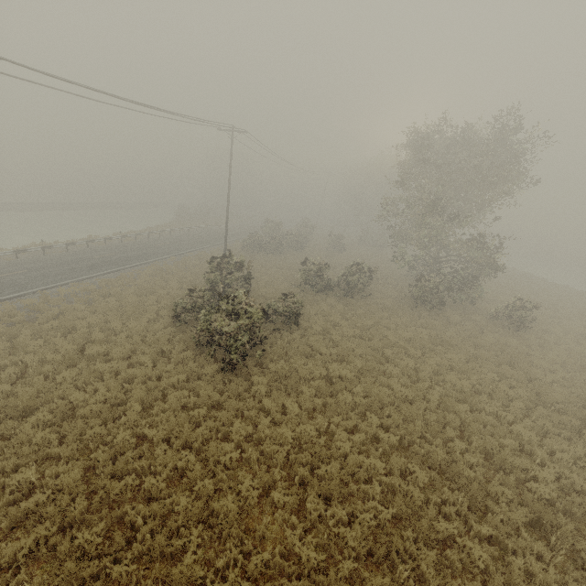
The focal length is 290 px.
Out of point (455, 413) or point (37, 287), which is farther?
point (37, 287)

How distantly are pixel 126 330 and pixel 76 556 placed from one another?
380 inches

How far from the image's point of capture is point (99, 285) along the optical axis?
19.8 metres

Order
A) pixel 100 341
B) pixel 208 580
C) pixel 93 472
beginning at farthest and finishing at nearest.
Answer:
pixel 100 341 > pixel 93 472 > pixel 208 580

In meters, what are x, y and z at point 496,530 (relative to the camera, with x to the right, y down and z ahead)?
(5.22, 6.09, 7.51)

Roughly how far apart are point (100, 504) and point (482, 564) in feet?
29.2

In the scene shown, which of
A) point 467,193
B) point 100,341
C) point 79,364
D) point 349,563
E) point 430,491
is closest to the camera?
point 349,563

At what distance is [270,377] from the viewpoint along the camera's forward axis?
12164 mm

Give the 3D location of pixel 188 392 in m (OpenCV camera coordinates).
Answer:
(-3.87, 3.67, 10.82)

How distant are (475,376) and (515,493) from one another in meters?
5.95

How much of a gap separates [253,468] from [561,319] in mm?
26876

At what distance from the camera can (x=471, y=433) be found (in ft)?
34.1

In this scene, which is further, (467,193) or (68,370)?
(467,193)

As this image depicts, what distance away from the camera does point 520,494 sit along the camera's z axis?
862cm

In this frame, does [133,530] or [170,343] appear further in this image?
[170,343]

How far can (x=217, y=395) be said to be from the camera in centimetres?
1087

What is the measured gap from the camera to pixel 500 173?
19.8 metres

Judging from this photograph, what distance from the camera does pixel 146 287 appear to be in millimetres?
19781

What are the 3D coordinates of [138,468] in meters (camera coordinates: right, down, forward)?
(-4.14, 4.70, 7.86)
